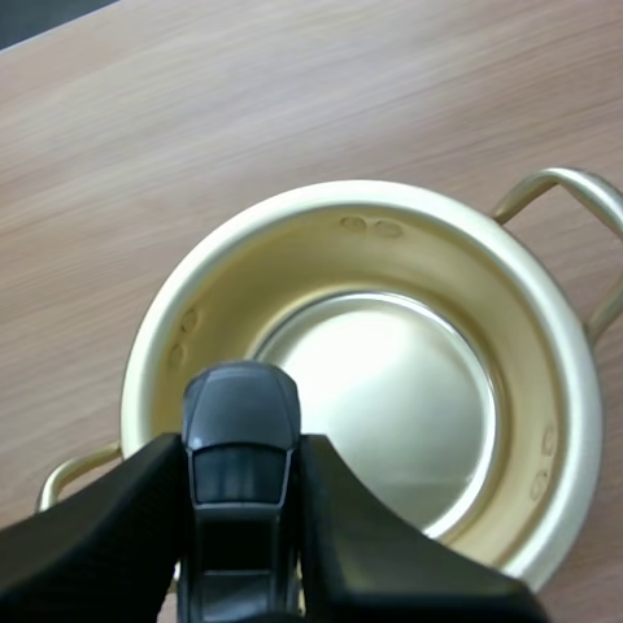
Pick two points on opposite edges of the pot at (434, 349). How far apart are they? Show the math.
Actual size ≈ 16.1 cm
Edge pixels: (147, 312), (598, 386)
Size in pixels = √((598 − 147)² + (386 − 312)²) = 457 px
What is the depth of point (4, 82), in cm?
36.6
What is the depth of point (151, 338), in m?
0.198
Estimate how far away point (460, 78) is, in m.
0.276
